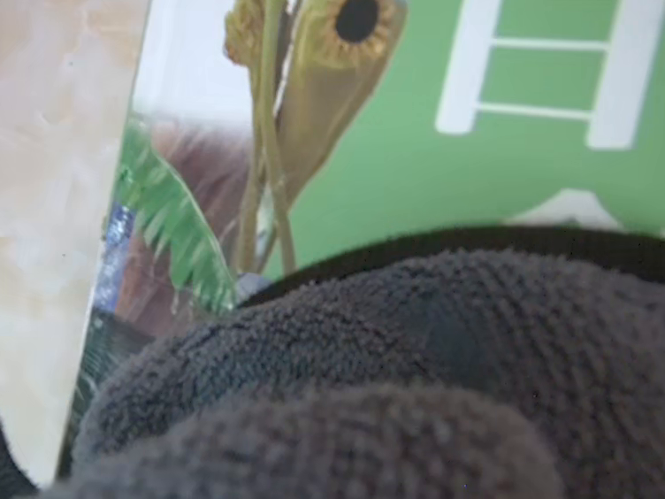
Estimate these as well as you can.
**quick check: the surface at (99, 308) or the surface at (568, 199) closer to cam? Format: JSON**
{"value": "surface at (568, 199)"}

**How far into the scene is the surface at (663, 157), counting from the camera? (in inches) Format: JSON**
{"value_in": 3.7}

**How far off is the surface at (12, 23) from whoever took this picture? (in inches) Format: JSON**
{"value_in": 6.8}

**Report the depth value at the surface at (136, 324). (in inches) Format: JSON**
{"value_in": 4.5}

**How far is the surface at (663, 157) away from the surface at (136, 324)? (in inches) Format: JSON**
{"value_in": 3.6}

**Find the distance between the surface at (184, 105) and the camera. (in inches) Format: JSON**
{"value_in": 4.7}

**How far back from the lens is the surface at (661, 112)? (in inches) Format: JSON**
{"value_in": 3.7}

